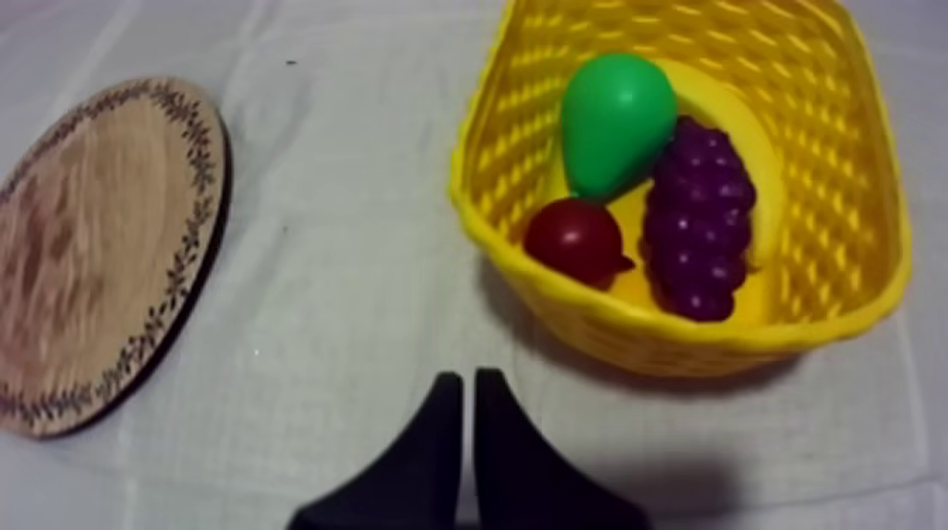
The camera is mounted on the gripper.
* **pixel of the small red fruit:** column 574, row 237
* **basket pixel:** column 663, row 339
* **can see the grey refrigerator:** no
* **grapes position in the image:** column 699, row 219
